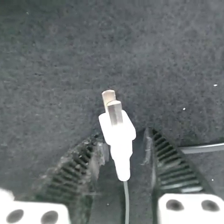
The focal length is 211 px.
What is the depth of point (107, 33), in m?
0.096
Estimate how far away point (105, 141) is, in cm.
11.2
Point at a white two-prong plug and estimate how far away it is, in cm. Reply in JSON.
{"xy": [115, 128], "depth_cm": 10.5}
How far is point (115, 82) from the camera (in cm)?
10.5
